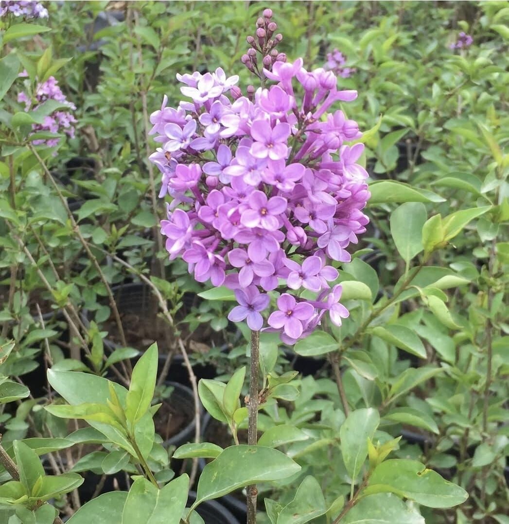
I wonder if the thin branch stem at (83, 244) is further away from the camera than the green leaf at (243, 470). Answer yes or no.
Yes
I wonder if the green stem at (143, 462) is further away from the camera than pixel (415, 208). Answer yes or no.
No
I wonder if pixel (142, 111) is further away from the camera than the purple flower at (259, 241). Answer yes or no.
Yes
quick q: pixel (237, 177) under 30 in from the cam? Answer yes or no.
Yes
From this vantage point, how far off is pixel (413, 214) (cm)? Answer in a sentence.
From the lens, pixel (413, 214) is about 48.0 cm away.
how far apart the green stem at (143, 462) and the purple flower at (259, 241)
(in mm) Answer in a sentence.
Measured point to point, the green stem at (143, 462) and the purple flower at (259, 241) are 123 mm apart.
